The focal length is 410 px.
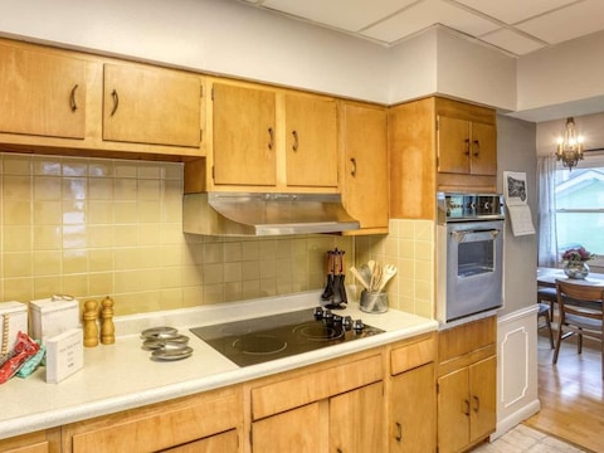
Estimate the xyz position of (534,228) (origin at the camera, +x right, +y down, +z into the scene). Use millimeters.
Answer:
(1566, 12, 2964)

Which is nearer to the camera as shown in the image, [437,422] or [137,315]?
[137,315]

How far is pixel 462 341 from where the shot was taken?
2537 millimetres

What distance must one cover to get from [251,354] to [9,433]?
0.89 meters

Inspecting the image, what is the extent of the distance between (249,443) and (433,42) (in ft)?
7.04

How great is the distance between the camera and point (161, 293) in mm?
2040

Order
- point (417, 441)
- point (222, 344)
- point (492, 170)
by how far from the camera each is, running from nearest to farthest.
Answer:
1. point (222, 344)
2. point (417, 441)
3. point (492, 170)

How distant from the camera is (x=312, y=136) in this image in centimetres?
219

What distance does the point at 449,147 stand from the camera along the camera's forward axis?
2.41 metres

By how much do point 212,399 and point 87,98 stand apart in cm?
125

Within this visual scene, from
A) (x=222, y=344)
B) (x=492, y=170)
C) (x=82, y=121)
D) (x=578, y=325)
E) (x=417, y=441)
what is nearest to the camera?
(x=82, y=121)

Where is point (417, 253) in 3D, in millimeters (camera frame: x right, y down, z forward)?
(648, 154, 2427)

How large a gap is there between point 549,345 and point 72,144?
16.4 ft

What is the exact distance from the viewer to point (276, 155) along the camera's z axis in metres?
2.07

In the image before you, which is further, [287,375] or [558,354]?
[558,354]

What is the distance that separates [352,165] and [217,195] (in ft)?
2.82

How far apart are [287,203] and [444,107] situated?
1.06 meters

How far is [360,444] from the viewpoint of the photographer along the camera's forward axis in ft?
6.58

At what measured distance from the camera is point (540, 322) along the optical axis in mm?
5273

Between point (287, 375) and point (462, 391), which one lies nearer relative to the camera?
point (287, 375)

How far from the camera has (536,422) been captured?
302cm

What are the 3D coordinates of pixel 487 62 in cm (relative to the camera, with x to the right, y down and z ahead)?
(108, -97, 254)

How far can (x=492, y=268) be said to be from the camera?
2.64m
